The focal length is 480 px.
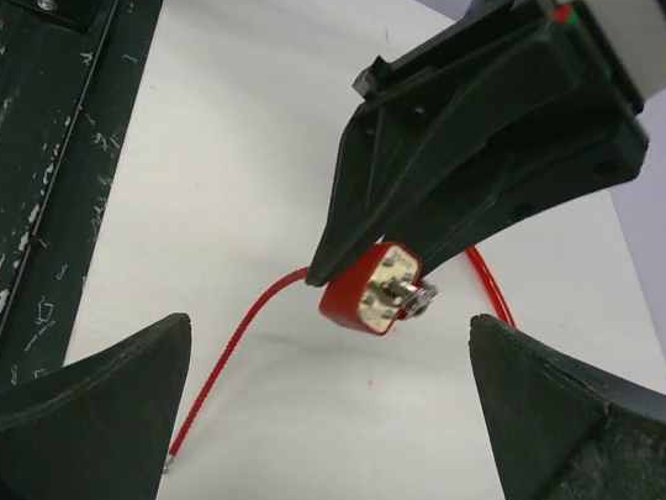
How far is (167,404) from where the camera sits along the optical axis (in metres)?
0.13

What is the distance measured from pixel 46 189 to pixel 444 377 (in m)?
0.38

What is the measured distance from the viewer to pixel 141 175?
1.334 feet

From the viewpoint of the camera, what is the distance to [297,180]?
1.580ft

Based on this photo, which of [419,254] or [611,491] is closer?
[611,491]

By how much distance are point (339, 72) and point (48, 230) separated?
0.38m

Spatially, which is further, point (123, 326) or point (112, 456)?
point (123, 326)

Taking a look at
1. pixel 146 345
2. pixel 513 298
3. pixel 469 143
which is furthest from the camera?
pixel 513 298

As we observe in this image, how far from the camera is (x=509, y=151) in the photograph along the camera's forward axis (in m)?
0.19

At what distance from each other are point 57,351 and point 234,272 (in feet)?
0.47

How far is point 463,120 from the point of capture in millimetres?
166

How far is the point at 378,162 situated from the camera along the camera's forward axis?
19.7 centimetres

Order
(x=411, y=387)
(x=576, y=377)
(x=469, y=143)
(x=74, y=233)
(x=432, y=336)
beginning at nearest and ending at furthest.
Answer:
(x=576, y=377)
(x=469, y=143)
(x=74, y=233)
(x=411, y=387)
(x=432, y=336)

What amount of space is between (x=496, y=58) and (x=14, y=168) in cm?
35.6

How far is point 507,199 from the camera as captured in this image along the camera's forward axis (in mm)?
184

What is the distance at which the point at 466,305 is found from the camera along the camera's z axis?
510 millimetres

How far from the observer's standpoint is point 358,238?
18.5cm

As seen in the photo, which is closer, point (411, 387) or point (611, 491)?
point (611, 491)

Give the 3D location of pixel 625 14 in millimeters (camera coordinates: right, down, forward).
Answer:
(88, -71, 147)

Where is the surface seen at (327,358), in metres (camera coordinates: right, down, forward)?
(-0.005, 0.092, 0.406)

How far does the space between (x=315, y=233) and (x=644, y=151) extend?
0.32 meters

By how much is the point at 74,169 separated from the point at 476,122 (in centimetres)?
34.2

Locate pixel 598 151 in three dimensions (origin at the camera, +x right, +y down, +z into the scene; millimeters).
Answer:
(90, -33, 164)
